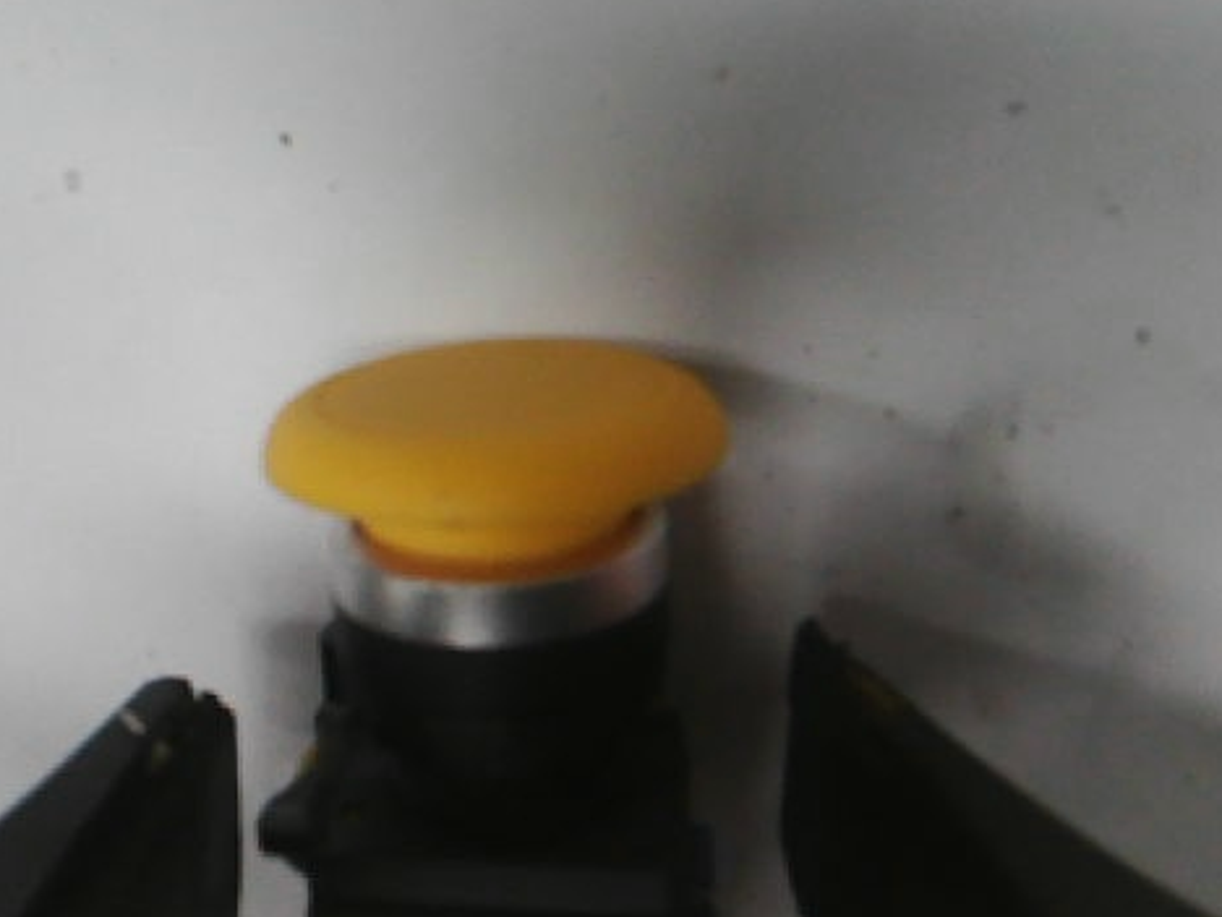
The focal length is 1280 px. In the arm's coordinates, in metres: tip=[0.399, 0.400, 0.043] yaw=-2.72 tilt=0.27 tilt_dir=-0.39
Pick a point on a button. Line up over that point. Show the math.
Button: at (502, 604)
Spot straight below the gripper: (510, 766)
Gap right in the image ≈ 0.002 m
Gap up in the image ≈ 0.019 m
Image right, in the arm's axes = (cos(yaw), sin(yaw)) = (cos(-2.72), sin(-2.72)) = (-0.912, -0.409)
Image up, in the arm's axes = (-sin(yaw), cos(yaw)) = (0.409, -0.912)
Move = gap right × image right + gap up × image up = 0.002 × (-0.912, -0.409) + 0.019 × (0.409, -0.912) = (0.006, -0.018) m
Target = tip + move = (0.399, 0.400) + (0.006, -0.018) = (0.405, 0.382) m
Length of the move = √(0.006² + (-0.018)²) = 0.019 m
Lined up before the move (within 0.02 m)? 0.019 < 0.02, so yes
